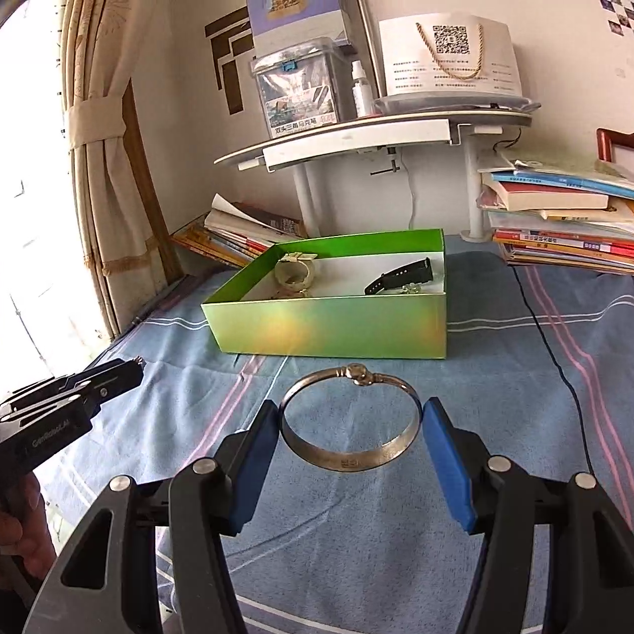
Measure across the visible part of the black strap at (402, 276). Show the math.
Actual size ≈ 9.7 cm
Edge pixels: (365, 288), (431, 268)
Size in pixels = sqrt((431 - 365)^2 + (288 - 268)^2) = 69 px
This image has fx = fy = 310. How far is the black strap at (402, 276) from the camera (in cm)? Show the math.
Depth = focal length * actual size / size in pixels = 310 * 9.7 / 69 = 43.6 cm
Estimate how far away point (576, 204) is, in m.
0.323
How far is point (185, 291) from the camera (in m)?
0.595
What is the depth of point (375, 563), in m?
0.146
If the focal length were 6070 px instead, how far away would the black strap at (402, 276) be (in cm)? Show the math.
Depth = focal length * actual size / size in pixels = 6070 * 9.7 / 69 = 853.3 cm
